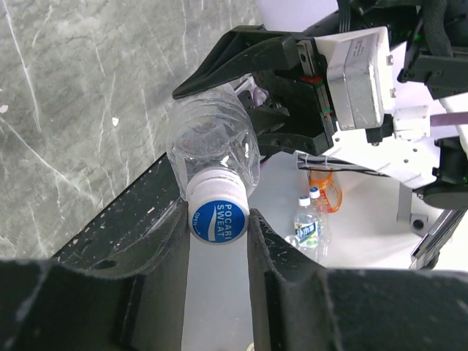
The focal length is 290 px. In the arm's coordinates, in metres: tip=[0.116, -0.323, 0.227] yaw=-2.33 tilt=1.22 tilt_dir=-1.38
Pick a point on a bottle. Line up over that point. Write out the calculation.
Bottle: at (212, 146)
Going straight down, the gripper lands at: (33, 192)
Offset right in the image ~ 0.014 m
Offset up in the image ~ 0.035 m
Image right, in the arm's axes = (cos(yaw), sin(yaw)) = (cos(-2.33), sin(-2.33)) = (-0.688, -0.725)
Image up, in the arm's axes = (-sin(yaw), cos(yaw)) = (0.725, -0.688)
Move = offset right * image right + offset up * image up = 0.014 * (-0.688, -0.725) + 0.035 * (0.725, -0.688) = (0.016, -0.034) m
Target = tip + move = (0.116, -0.323) + (0.016, -0.034) = (0.132, -0.357) m
Distance to move = sqrt(0.016**2 + (-0.034)**2) = 0.038 m
Lined up to begin with (within 0.02 m)? 0.038 >= 0.02, so no
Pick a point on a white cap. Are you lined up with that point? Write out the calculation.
White cap: at (216, 195)
Going straight down, the gripper lands at: (33, 192)
Offset right in the image ~ -0.017 m (measured in the arm's xy plane; from this camera angle, the point appears right of the landing spot)
Offset up in the image ~ 0.010 m
Image right, in the arm's axes = (cos(yaw), sin(yaw)) = (cos(-2.33), sin(-2.33)) = (-0.688, -0.725)
Image up, in the arm's axes = (-sin(yaw), cos(yaw)) = (0.725, -0.688)
Move = offset right * image right + offset up * image up = -0.017 * (-0.688, -0.725) + 0.010 * (0.725, -0.688) = (0.019, 0.005) m
Target = tip + move = (0.116, -0.323) + (0.019, 0.005) = (0.135, -0.318) m
Distance to move = sqrt(0.019**2 + 0.005**2) = 0.01965 m
Lined up (within 0.02 m)? 0.01965 < 0.02, so yes
